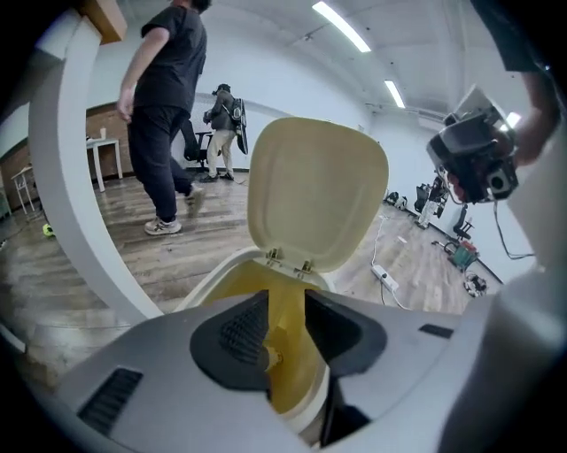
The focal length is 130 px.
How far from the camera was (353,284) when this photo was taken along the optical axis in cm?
75.0

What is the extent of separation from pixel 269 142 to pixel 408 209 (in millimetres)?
4808

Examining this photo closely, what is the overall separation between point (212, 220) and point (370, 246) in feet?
4.842

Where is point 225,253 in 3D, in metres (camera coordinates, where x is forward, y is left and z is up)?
(0.741, 0.354, -0.162)

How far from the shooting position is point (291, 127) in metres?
0.144

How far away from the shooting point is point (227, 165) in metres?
2.045

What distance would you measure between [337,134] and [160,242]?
102.4 cm

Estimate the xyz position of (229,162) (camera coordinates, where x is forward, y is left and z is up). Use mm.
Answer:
(2030, 935, 1073)

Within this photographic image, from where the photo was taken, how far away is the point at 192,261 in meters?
0.628

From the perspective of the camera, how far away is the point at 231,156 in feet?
8.219

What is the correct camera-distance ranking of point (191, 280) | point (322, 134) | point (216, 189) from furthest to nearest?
point (216, 189) > point (191, 280) > point (322, 134)

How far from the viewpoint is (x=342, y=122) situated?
3.241 m

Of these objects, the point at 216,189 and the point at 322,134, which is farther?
the point at 216,189

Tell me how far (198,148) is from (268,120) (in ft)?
5.445

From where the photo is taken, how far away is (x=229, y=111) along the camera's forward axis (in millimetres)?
1441

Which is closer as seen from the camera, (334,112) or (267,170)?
(267,170)

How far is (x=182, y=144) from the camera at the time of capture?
1.791m
